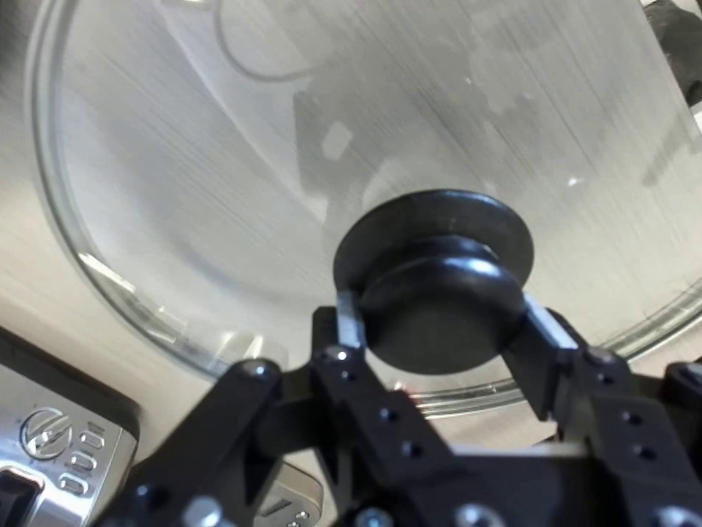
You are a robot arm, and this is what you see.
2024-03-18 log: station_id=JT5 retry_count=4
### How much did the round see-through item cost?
Can't tell from the photo

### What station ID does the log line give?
The station ID in the log line is JT5.

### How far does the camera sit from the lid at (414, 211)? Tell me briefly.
The range from the camera to the lid at (414, 211) is 0.155 metres.

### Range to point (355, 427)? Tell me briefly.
The depth of point (355, 427) is 0.098 metres.

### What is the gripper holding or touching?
A round black knob

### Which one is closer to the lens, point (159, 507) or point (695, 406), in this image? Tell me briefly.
Point (159, 507) and point (695, 406) differ in depth, and the closer of them is point (159, 507).

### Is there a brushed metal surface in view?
Yes, there is

